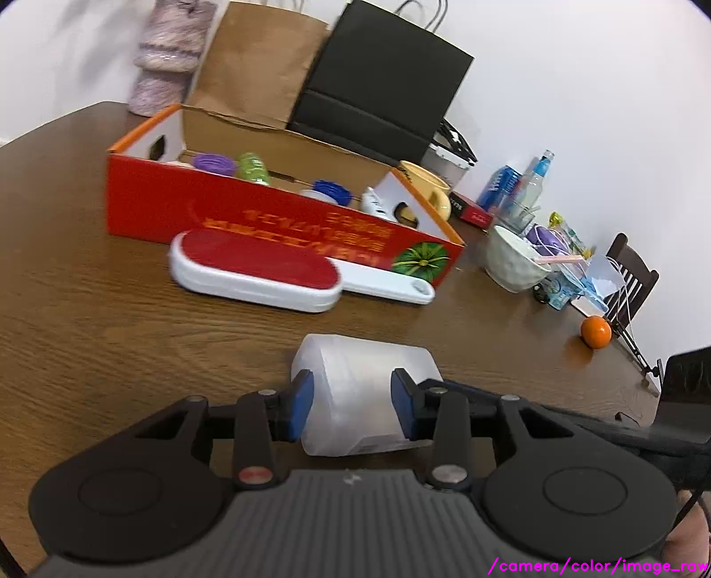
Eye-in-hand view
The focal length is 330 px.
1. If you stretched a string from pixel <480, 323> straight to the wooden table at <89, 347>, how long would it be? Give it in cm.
Roughly 37.2 centimetres in a straight line.
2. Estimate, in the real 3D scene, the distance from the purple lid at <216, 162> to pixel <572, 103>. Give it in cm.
My estimate is 85.7 centimetres.
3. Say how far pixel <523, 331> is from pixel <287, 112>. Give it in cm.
approx 53.3 centimetres
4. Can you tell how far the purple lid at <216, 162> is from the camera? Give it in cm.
It's roughly 34.6 centimetres from the lens.
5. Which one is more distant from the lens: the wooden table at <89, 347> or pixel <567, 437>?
It's the wooden table at <89, 347>.
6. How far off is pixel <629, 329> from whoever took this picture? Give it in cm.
The depth is 113.7 centimetres.
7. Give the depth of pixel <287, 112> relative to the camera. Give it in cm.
The camera is 53.0 centimetres from pixel <287, 112>.
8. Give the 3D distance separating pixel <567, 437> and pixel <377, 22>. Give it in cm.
About 62.4 centimetres apart.
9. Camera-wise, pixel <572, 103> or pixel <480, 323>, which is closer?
Pixel <480, 323> is closest.
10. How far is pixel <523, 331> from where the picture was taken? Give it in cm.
Roughly 40.7 centimetres.
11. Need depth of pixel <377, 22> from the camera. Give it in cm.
Estimated at 42.6 centimetres.
